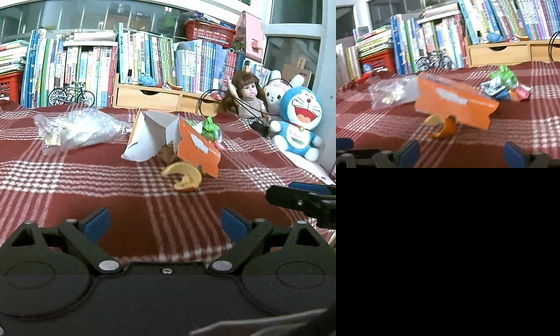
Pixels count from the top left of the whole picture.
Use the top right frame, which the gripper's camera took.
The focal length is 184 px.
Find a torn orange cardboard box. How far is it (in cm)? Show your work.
Pixel: (456, 102)
Opposite edges: (418, 91), (492, 112)
Apparent size = √((492 - 418)² + (112 - 91)²) = 77 px
True size ≈ 12.3 cm
Distance from the camera = focal length × true size / apparent size = 184 × 12.3 / 77 = 29.4 cm
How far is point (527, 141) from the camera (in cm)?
24.5
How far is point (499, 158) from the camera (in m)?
0.22
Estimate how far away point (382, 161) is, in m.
0.08
